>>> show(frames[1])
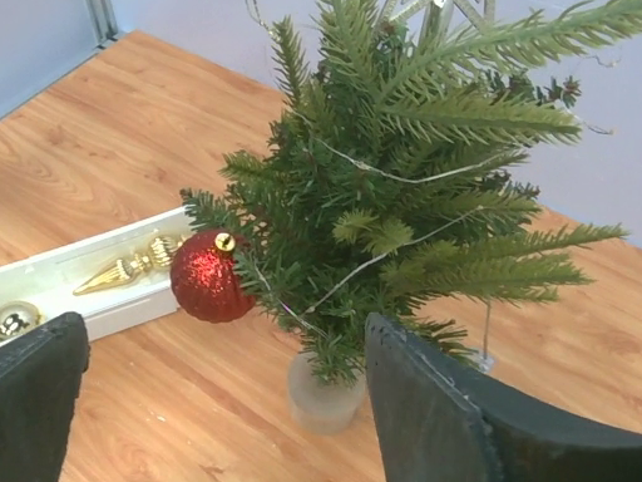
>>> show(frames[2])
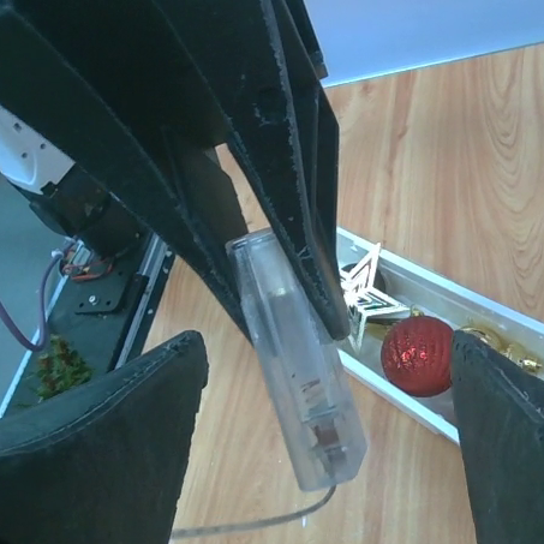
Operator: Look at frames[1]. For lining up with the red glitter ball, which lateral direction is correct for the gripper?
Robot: left
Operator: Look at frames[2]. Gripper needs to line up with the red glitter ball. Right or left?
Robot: right
